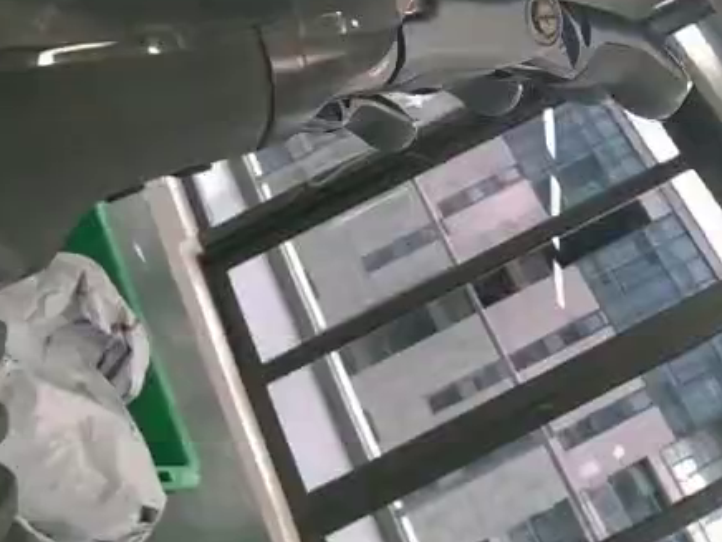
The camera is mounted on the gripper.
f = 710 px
camera range to the spot at [590, 529]: 2.45 m.
estimated depth of the spot at [585, 413]: 2.60 m.
the spot at [333, 516] distance from viewpoint: 2.71 m.
camera range to the spot at [548, 489]: 2.55 m.
